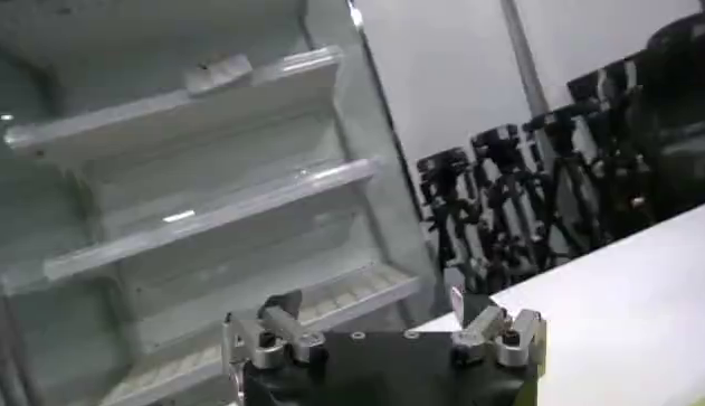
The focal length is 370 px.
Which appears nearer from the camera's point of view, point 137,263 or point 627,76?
point 137,263

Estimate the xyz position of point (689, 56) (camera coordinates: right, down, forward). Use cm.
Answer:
(95.3, -41.3, 103.6)

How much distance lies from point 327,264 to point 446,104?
94.5cm

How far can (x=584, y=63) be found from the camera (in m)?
1.934

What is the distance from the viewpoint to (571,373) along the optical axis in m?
0.361

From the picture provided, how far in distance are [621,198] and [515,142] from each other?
15.86 inches

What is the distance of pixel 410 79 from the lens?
1.695m

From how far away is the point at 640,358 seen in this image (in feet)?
1.149

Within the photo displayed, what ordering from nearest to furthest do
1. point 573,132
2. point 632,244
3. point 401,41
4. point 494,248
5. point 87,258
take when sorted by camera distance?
point 632,244, point 87,258, point 494,248, point 573,132, point 401,41

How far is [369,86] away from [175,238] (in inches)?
25.25

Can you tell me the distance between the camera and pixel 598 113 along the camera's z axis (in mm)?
1320

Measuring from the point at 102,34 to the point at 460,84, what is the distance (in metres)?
1.438

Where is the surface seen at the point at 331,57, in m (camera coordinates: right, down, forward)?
(-0.062, -0.423, 1.079)

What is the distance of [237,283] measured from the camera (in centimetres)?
130.4

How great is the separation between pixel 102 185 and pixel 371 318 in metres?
1.039

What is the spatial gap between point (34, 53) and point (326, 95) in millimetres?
922

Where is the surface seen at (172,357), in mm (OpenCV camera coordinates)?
(-542, 465, 1102)

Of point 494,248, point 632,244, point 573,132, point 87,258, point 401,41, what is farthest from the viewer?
point 401,41

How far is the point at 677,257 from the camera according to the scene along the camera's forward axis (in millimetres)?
522

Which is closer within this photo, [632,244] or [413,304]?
[632,244]

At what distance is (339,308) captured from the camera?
1.036 metres

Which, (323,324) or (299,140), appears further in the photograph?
(299,140)

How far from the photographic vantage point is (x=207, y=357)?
995 millimetres
